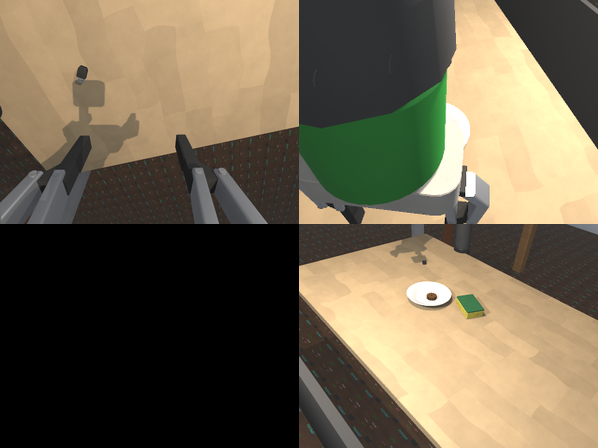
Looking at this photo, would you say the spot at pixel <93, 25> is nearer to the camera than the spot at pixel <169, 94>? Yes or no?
yes
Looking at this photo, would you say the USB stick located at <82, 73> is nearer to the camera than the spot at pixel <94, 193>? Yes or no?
yes
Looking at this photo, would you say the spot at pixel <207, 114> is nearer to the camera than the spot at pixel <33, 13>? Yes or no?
no
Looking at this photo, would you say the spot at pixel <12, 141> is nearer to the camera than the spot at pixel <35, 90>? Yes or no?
no
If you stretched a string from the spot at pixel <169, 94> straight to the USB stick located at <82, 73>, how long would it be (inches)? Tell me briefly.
Looks like 7.7 inches.
